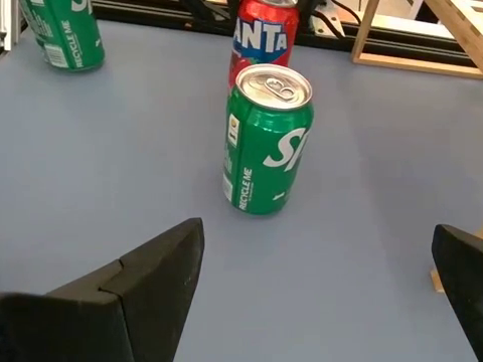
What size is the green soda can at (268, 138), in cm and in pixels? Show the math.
Physical size ≈ 12.7 cm
Opposite edges: (263, 213), (273, 64)
Size in pixels = sqrt((273 - 263)^2 + (213 - 64)^2) = 149 px
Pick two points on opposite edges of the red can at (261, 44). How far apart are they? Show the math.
Physical size ≈ 5.7 cm
Opposite edges: (234, 41), (292, 48)
Size in pixels = sqrt((292 - 234)^2 + (48 - 41)^2) = 58 px
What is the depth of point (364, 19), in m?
0.485
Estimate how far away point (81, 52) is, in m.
0.369
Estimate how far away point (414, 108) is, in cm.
47.6
